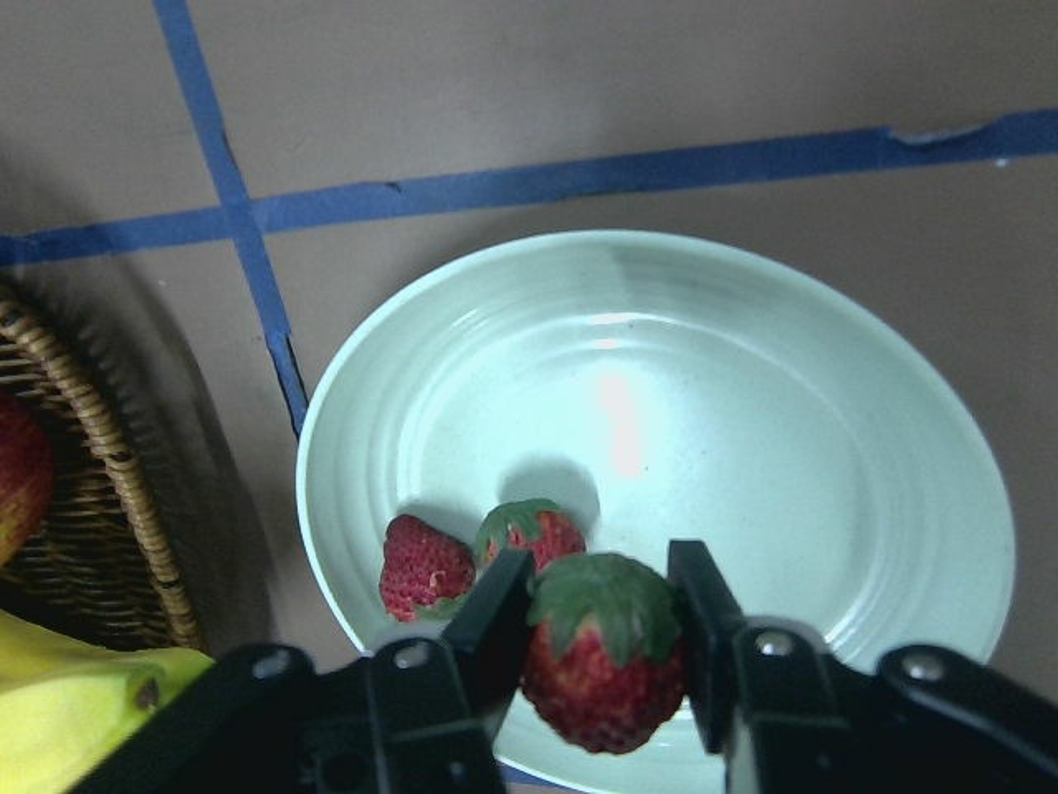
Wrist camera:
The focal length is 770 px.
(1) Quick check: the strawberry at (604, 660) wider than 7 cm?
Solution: No.
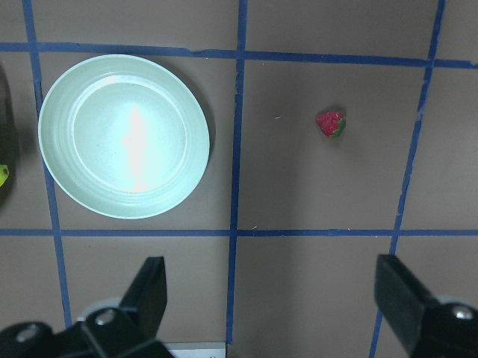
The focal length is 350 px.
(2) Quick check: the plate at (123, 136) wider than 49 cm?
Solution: No.
